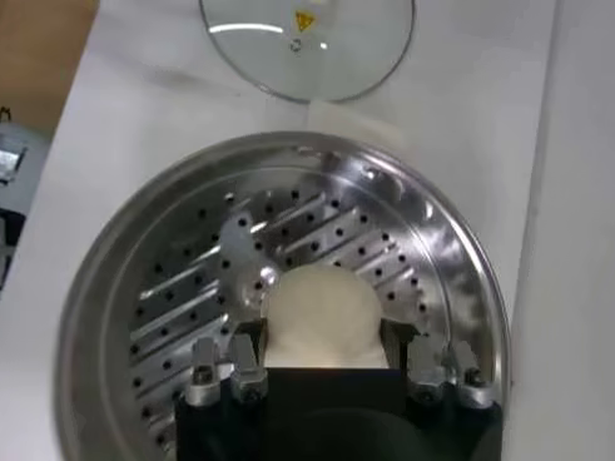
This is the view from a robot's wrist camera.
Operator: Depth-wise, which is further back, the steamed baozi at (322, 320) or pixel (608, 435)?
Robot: pixel (608, 435)
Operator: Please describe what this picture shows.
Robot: A gripper is positioned around a pale, rounded item over a perforated metal steamer tray, with a transparent round lid lying nearby on a white surface.
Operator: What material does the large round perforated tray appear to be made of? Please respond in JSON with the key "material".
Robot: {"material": "metal"}
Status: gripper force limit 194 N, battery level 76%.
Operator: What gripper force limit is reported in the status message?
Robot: The reported gripper force limit is 194 N.
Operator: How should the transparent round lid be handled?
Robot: It should be lifted gently and set down softly, as it appears to be glass and could break.
